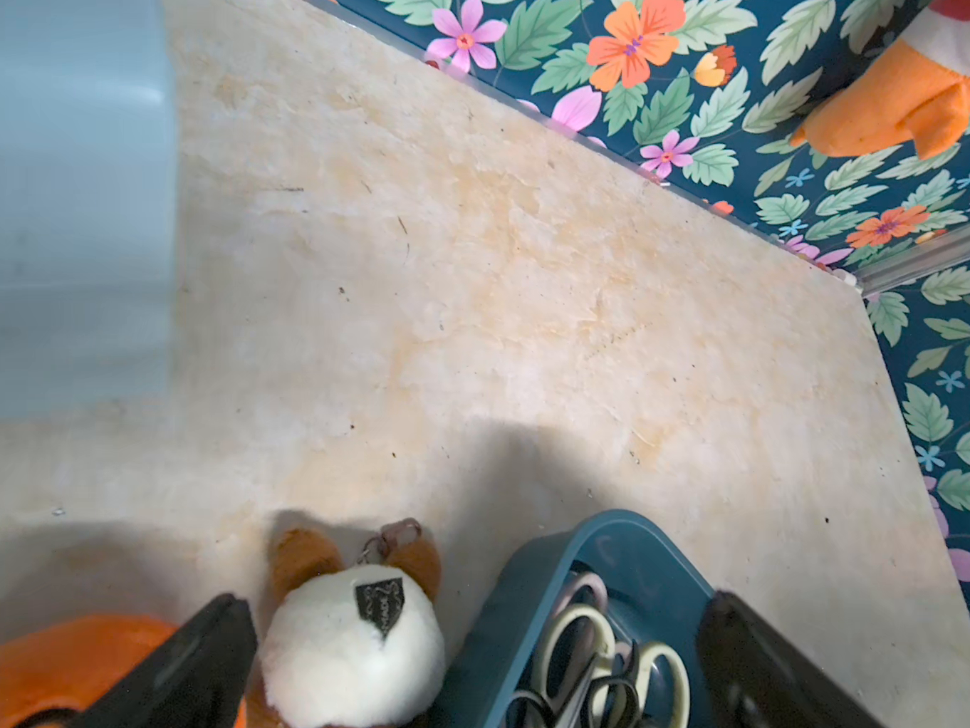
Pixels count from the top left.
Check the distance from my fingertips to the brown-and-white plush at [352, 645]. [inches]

4.3 inches

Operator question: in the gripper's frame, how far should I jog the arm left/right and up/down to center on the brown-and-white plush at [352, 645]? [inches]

1.9 inches to the left; 3.3 inches down

